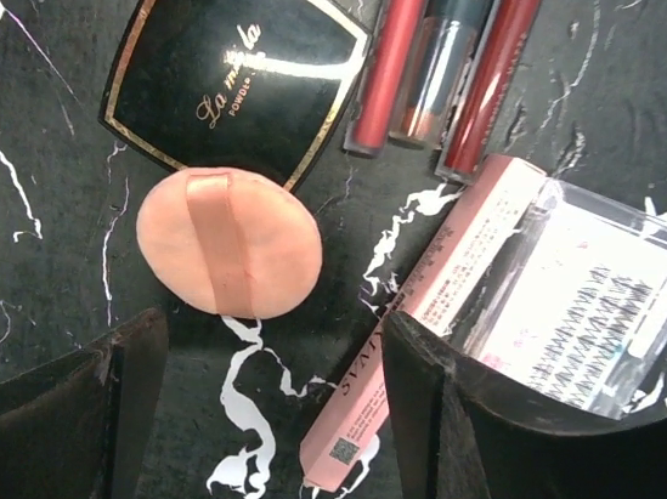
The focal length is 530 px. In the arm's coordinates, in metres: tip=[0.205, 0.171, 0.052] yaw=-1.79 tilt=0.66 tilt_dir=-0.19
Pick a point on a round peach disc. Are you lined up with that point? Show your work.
Round peach disc: at (227, 243)
Going straight down, the gripper lands at: (274, 301)
Error right in the picture ≈ -0.014 m
Error up in the picture ≈ 0.020 m
Picture right, in the arm's axes = (cos(yaw), sin(yaw)) = (cos(-1.79), sin(-1.79)) = (-0.217, -0.976)
Picture up, in the arm's axes = (-sin(yaw), cos(yaw)) = (0.976, -0.217)
Move = error right × picture right + error up × picture up = -0.014 × (-0.217, -0.976) + 0.020 × (0.976, -0.217) = (0.023, 0.009) m
Goal = tip + move = (0.205, 0.171) + (0.023, 0.009) = (0.228, 0.180) m
Distance to move = √(0.023² + 0.009²) = 0.025 m
Lined up (within 0.02 m)? 0.025 ≥ 0.02, so no
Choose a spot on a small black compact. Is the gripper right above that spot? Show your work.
Small black compact: at (238, 66)
Going straight down, the gripper lands at: (274, 301)
Error right in the picture ≈ -0.010 m
Error up in the picture ≈ 0.072 m
Picture right, in the arm's axes = (cos(yaw), sin(yaw)) = (cos(-1.79), sin(-1.79)) = (-0.217, -0.976)
Picture up, in the arm's axes = (-sin(yaw), cos(yaw)) = (0.976, -0.217)
Move = error right × picture right + error up × picture up = -0.010 × (-0.217, -0.976) + 0.072 × (0.976, -0.217) = (0.072, -0.006) m
Goal = tip + move = (0.205, 0.171) + (0.072, -0.006) = (0.277, 0.165) m
Distance to move = √(0.072² + (-0.006)²) = 0.072 m
Lined up (within 0.02 m)? 0.072 ≥ 0.02, so no
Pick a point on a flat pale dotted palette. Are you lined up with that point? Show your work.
Flat pale dotted palette: at (589, 293)
Going straight down, the gripper lands at: (274, 301)
Error right in the picture ≈ 0.112 m
Error up in the picture ≈ -0.004 m
Picture right, in the arm's axes = (cos(yaw), sin(yaw)) = (cos(-1.79), sin(-1.79)) = (-0.217, -0.976)
Picture up, in the arm's axes = (-sin(yaw), cos(yaw)) = (0.976, -0.217)
Move = error right × picture right + error up × picture up = 0.112 × (-0.217, -0.976) + (-0.004) × (0.976, -0.217) = (-0.028, -0.108) m
Goal = tip + move = (0.205, 0.171) + (-0.028, -0.108) = (0.177, 0.063) m
Distance to move = √((-0.028)² + (-0.108)²) = 0.112 m
Lined up (within 0.02 m)? 0.112 ≥ 0.02, so no
